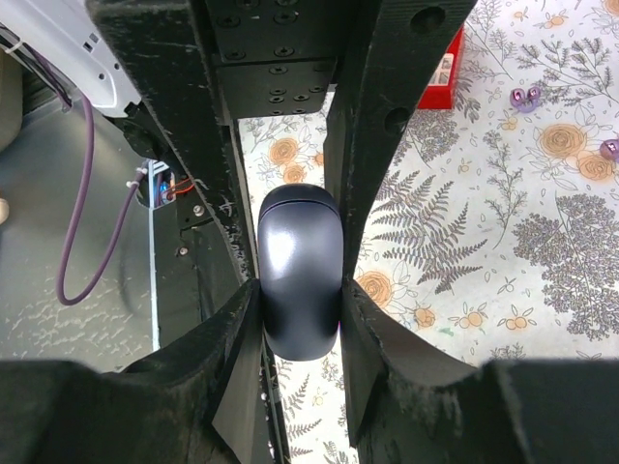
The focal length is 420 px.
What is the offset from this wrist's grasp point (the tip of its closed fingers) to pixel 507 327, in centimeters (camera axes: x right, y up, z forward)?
(17.5, -6.3, 21.4)

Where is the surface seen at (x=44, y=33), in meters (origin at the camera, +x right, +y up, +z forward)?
(-0.226, 0.170, 0.352)

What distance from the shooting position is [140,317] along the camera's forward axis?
0.498 m

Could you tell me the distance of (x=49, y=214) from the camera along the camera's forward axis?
639 millimetres

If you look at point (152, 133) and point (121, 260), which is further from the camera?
point (121, 260)

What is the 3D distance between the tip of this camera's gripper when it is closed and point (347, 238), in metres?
0.024

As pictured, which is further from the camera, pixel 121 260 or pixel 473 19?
pixel 121 260

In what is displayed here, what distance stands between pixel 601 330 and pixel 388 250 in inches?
7.49

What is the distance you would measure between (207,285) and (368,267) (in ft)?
0.617

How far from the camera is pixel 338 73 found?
0.146m

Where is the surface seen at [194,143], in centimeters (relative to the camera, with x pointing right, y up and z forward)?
(-3.3, 2.5, 12.0)

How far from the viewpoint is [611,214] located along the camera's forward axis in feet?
1.215

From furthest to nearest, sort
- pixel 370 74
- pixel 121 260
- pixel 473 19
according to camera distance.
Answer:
pixel 121 260, pixel 473 19, pixel 370 74

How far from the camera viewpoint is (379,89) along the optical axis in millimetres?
113

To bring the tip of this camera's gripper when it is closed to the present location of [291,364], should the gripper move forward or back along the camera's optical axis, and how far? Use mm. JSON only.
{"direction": "forward", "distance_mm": 267}

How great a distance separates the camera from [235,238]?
0.147m

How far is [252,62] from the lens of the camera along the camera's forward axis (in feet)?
0.435

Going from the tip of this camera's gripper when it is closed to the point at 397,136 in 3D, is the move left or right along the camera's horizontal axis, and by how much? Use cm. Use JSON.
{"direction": "right", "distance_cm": 2.9}

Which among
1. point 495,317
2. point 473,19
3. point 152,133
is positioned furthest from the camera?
point 473,19

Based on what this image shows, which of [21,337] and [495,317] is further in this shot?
[21,337]

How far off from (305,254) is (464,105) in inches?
16.10

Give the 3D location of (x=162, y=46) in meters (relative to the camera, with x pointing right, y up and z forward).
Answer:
(-0.033, 0.042, 0.093)

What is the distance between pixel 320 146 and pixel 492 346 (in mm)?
290

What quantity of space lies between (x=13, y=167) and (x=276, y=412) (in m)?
0.653

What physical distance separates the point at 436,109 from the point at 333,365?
0.302m

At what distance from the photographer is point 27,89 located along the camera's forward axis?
816mm

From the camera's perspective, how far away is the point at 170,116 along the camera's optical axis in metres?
0.112
